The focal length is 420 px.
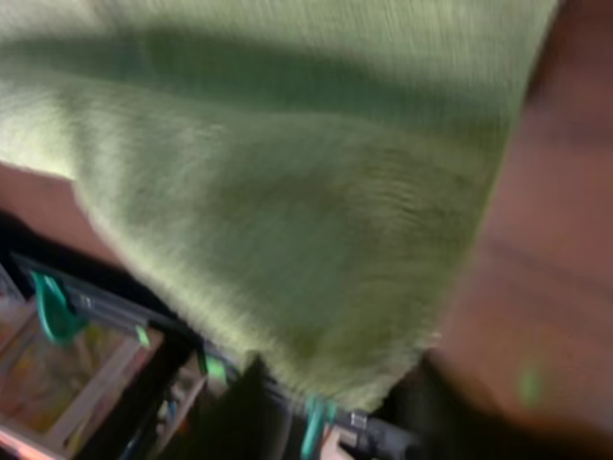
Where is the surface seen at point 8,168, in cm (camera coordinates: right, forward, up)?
(-20.0, 29.2, 4.2)

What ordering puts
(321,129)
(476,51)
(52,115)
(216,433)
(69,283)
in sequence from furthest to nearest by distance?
(69,283) → (52,115) → (321,129) → (476,51) → (216,433)

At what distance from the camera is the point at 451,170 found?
14.3cm

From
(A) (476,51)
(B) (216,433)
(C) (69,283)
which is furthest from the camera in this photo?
(C) (69,283)

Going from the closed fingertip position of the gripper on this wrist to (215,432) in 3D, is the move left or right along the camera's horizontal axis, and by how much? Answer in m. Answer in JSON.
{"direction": "left", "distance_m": 0.022}

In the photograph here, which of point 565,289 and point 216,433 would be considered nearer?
point 216,433

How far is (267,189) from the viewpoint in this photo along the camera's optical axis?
14.8 centimetres

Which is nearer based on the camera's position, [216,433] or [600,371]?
[216,433]

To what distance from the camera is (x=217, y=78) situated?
0.17 meters

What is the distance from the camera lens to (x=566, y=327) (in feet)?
0.61

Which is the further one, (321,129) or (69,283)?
(69,283)

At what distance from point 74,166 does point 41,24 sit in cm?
6.8

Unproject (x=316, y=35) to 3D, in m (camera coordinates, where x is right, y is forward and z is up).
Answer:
(0.003, 0.138, 0.065)

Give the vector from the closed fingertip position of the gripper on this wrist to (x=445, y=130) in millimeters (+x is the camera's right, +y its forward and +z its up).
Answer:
(42, 47, 69)

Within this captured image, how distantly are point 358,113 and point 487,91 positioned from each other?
4.5cm

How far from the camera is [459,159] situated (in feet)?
0.47

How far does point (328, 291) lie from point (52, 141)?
144 millimetres

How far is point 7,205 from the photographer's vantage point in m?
0.33

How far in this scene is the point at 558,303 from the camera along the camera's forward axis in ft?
0.58

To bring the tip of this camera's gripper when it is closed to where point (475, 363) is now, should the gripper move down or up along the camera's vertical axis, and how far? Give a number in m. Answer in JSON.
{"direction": "down", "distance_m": 0.042}

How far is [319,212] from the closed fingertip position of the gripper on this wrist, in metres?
0.06

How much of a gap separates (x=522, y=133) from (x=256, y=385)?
0.12 m

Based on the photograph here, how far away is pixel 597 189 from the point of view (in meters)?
0.14

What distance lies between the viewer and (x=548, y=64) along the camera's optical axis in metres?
0.12

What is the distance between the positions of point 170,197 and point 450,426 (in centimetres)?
12.3

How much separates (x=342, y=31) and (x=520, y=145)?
7.3 cm

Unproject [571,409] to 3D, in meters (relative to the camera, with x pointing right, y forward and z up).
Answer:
(0.150, 0.223, -0.102)
